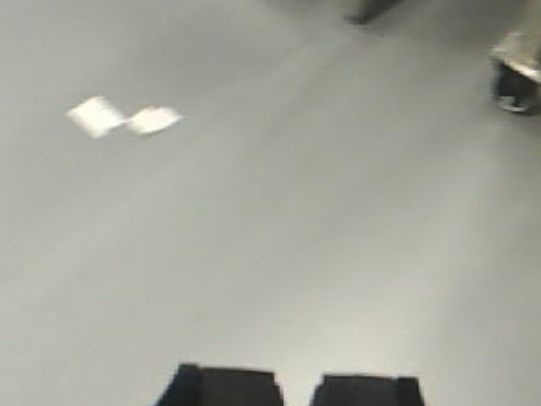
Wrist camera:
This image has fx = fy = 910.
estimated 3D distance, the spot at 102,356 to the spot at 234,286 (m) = 0.19
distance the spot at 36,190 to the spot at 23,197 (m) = 0.02
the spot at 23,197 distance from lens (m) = 1.25
